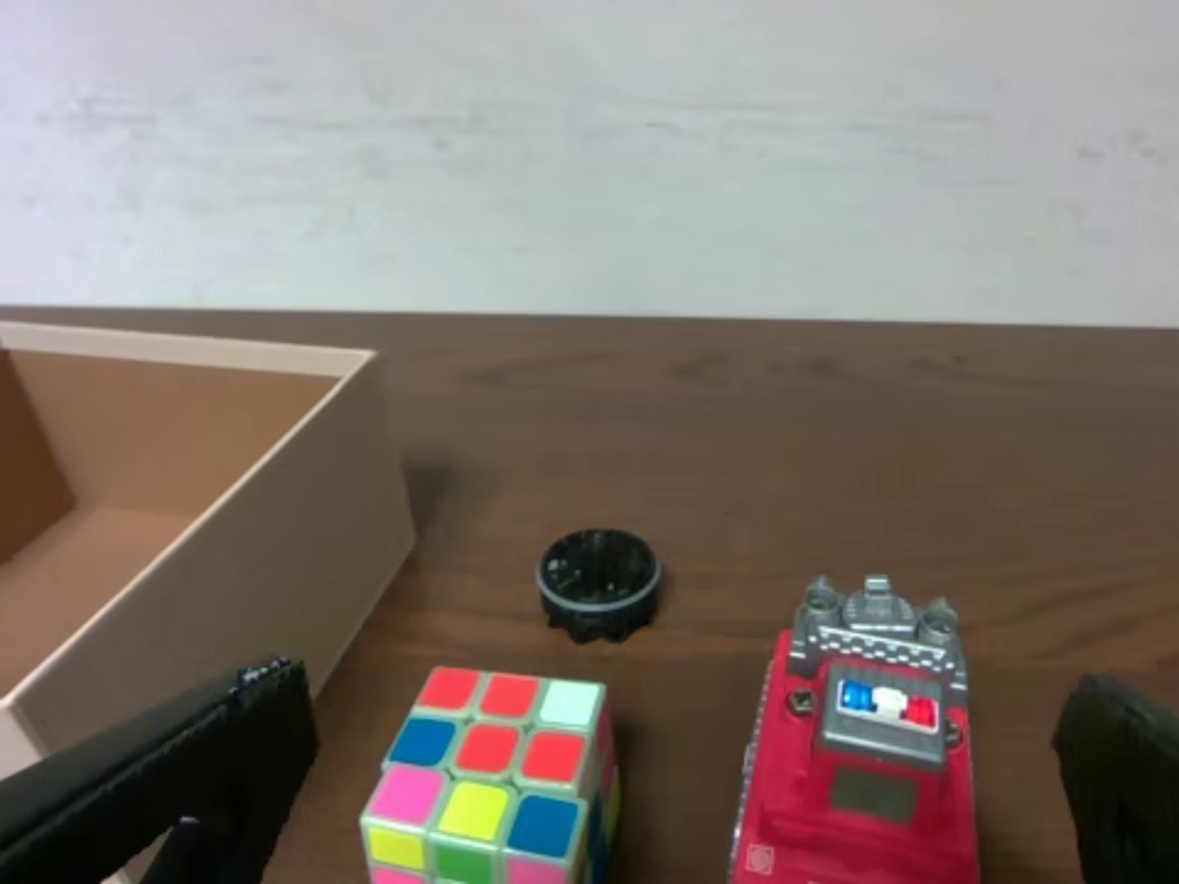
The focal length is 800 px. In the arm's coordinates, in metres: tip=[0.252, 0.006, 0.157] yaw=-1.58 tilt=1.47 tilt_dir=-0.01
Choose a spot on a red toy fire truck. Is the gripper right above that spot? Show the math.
Red toy fire truck: at (868, 752)
Going straight down, the gripper lands: below the picture
Gap right in the picture: about 0.044 m
Gap up in the picture: about 0.068 m
Picture right, in the arm's axes = (cos(yaw), sin(yaw)) = (cos(-1.58), sin(-1.58)) = (-0.009, -1.000)
Picture up, in the arm's axes = (-sin(yaw), cos(yaw)) = (1.000, -0.009)
Move = gap right * picture right + gap up * picture up = 0.044 * (-0.009, -1.000) + 0.068 * (1.000, -0.009) = (0.068, -0.045) m
New position = tip + move = (0.252, 0.006) + (0.068, -0.045) = (0.320, -0.039) m
Length of the move = sqrt(0.068^2 + (-0.045)^2) = 0.082 m
Lined up (within 0.02 m)? 0.082 >= 0.02, so no
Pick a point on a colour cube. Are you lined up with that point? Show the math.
Colour cube: at (499, 779)
Going straight down, the gripper lands: below the picture
Gap right in the picture: about -0.052 m
Gap up in the picture: about 0.072 m
Picture right, in the arm's axes = (cos(yaw), sin(yaw)) = (cos(-1.58), sin(-1.58)) = (-0.009, -1.000)
Picture up, in the arm's axes = (-sin(yaw), cos(yaw)) = (1.000, -0.009)
Move = gap right * picture right + gap up * picture up = -0.052 * (-0.009, -1.000) + 0.072 * (1.000, -0.009) = (0.072, 0.051) m
New position = tip + move = (0.252, 0.006) + (0.072, 0.051) = (0.324, 0.057) m
Length of the move = sqrt(0.072^2 + 0.051^2) = 0.088 m
Lined up (within 0.02 m)? 0.088 >= 0.02, so no
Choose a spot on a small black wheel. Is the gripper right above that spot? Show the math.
Small black wheel: at (600, 583)
Going straight down, the gripper lands: below the picture
Gap right in the picture: about -0.039 m
Gap up in the picture: about 0.198 m
Picture right, in the arm's axes = (cos(yaw), sin(yaw)) = (cos(-1.58), sin(-1.58)) = (-0.009, -1.000)
Picture up, in the arm's axes = (-sin(yaw), cos(yaw)) = (1.000, -0.009)
Move = gap right * picture right + gap up * picture up = -0.039 * (-0.009, -1.000) + 0.198 * (1.000, -0.009) = (0.198, 0.037) m
New position = tip + move = (0.252, 0.006) + (0.198, 0.037) = (0.450, 0.043) m
Length of the move = sqrt(0.198^2 + 0.037^2) = 0.201 m
Lined up (within 0.02 m)? 0.201 >= 0.02, so no
